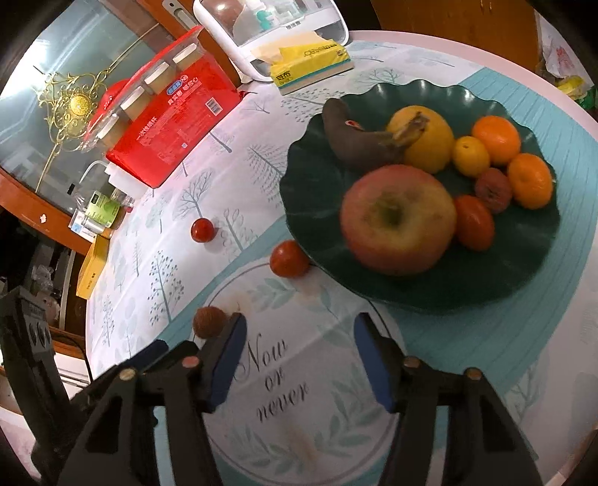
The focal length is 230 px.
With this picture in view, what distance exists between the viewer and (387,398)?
62 mm

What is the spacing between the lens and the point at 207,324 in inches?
6.82

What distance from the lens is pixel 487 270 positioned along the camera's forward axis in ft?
0.342

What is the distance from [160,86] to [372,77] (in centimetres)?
37.3

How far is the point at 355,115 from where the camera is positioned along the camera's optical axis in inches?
7.96

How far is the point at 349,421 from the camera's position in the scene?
0.396ft

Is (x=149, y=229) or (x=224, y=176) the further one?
(x=149, y=229)

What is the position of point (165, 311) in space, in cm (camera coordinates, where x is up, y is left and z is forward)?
(-6.7, 16.7, 24.3)

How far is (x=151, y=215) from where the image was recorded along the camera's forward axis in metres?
0.372

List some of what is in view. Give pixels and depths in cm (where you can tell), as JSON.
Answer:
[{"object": "blackened banana", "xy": [351, 138], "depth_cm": 14.7}, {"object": "dark green leaf-shaped dish", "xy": [523, 261]}, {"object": "apple", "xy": [398, 221], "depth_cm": 10.2}]

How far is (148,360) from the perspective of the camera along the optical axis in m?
0.158

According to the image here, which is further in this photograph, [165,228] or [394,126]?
[165,228]

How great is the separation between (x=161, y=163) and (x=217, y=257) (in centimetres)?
30.8

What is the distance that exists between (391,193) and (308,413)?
15.0 cm

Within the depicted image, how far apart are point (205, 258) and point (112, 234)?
1.692ft

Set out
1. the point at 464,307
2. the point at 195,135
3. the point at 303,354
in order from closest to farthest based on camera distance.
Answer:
1. the point at 464,307
2. the point at 303,354
3. the point at 195,135

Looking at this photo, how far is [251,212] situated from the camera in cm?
23.5

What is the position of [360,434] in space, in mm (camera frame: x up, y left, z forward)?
(-117, -40, 114)
